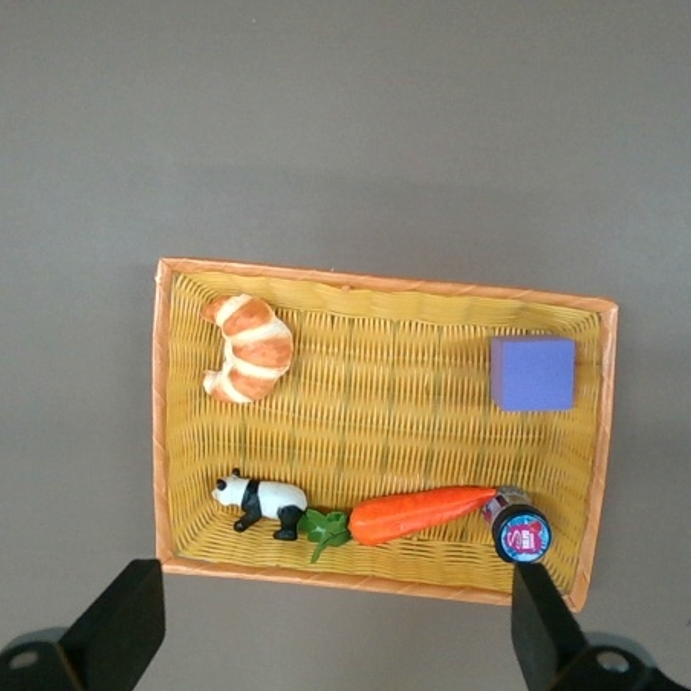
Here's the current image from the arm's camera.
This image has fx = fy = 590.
left or right to line up w/ the basket located at (381,408)? Answer in JSON.

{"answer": "right"}

left or right to line up w/ the croissant located at (256,335)? Answer in JSON.

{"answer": "left"}

With 90cm more along my pointing direction, would I still be short of the basket located at (381,408)? Answer in JSON.

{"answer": false}

distance camera the croissant located at (256,335)
(Unit: centimeters) Answer in JSON.

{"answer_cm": 52.1}

